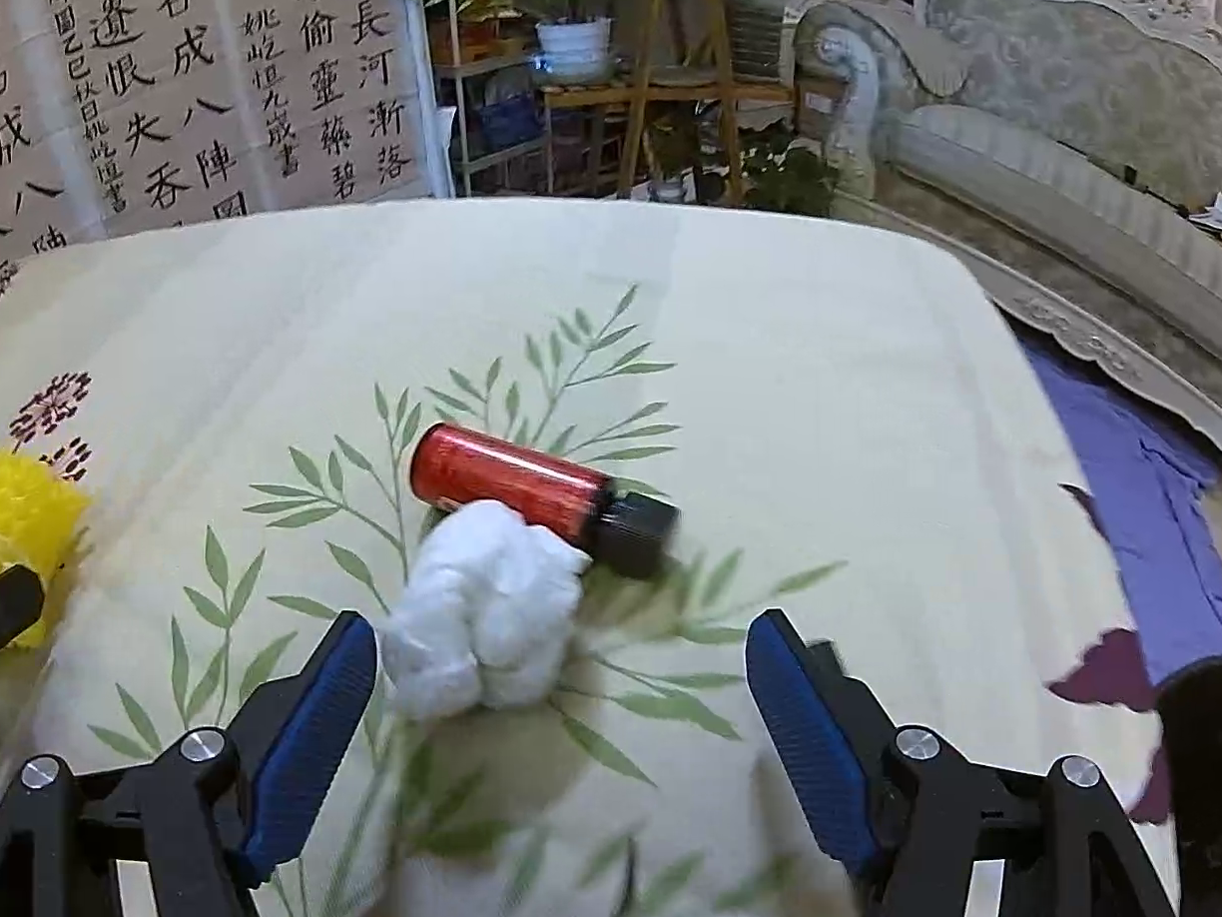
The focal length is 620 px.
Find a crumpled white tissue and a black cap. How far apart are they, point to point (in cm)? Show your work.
Crumpled white tissue: pixel (487, 619), depth ≈ 11.3 cm
Black cap: pixel (634, 533), depth ≈ 14.6 cm
Gap in the image plane ≈ 3.4 cm
Depth gap = 14.6 - 11.3 = 3.3 cm
Straight-line distance = √(gap in the image plane² + depth gap²) = √(3.4² + 3.3²) = 4.7 cm
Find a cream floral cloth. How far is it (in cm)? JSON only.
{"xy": [662, 320], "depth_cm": 23.4}
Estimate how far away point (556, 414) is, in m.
0.200
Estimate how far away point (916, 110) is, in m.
1.157
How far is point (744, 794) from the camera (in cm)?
11.4
